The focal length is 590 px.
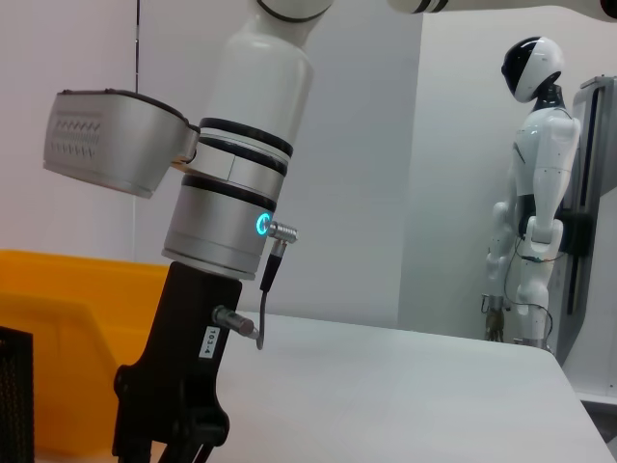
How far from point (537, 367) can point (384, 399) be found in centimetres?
22.4

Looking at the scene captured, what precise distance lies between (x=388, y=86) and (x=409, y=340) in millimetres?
338

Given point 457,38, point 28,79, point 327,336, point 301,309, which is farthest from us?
point 457,38

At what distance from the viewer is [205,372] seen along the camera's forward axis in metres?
0.331

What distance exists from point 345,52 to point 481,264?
1.654 m

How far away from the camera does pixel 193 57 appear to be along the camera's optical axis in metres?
0.833

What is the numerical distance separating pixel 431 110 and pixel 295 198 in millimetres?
1569

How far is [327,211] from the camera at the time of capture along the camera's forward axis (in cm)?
82.3

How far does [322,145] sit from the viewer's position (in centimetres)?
81.5

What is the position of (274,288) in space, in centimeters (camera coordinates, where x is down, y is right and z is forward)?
(8.0, -4.0, 84.5)

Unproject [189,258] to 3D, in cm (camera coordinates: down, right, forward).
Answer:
(1.3, -6.2, 32.3)

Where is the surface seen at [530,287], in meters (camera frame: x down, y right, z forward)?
(0.157, 0.661, 1.713)

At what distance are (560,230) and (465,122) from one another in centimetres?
67.1

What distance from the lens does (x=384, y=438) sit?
18.97 inches

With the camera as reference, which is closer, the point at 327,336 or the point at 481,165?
the point at 327,336

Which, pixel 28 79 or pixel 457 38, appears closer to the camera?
pixel 28 79

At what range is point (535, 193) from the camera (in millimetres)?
1753

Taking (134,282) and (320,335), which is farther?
(320,335)

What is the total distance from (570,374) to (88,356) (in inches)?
71.07

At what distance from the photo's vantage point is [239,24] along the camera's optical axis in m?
0.816

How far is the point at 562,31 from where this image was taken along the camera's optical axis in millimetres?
2131

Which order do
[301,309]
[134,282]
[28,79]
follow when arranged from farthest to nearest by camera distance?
[301,309], [28,79], [134,282]

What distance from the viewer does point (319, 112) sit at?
811 millimetres
